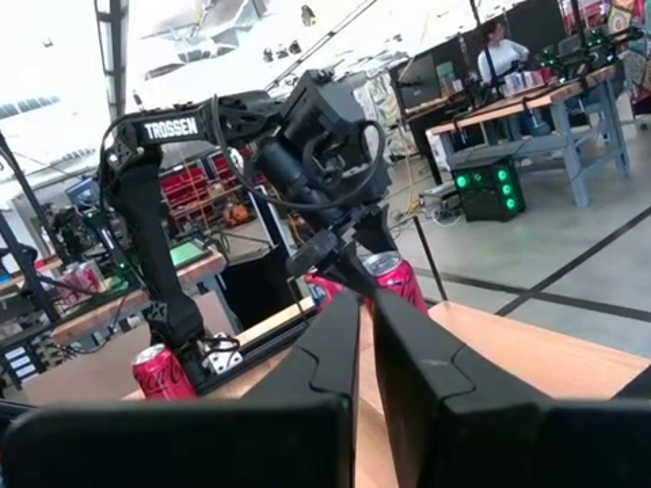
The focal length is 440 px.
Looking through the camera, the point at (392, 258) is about 0.51 m away.
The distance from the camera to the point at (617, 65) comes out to 3.66 m.
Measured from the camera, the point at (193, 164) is 4.69 m away.
